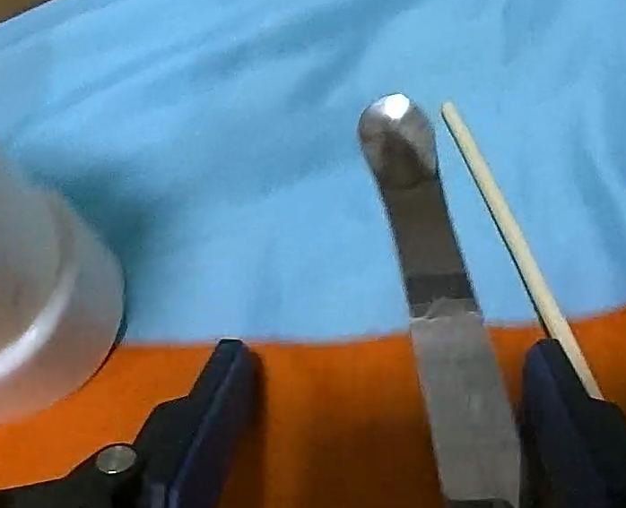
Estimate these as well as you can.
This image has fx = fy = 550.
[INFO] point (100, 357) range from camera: 126 mm
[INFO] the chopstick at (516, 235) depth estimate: 129 mm
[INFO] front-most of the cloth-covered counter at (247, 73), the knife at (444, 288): The knife
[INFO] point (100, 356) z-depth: 126 mm
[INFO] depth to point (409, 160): 145 mm
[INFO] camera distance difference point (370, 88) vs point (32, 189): 44 mm
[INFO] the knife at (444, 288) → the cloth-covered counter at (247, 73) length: 89 mm
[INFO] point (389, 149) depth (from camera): 148 mm
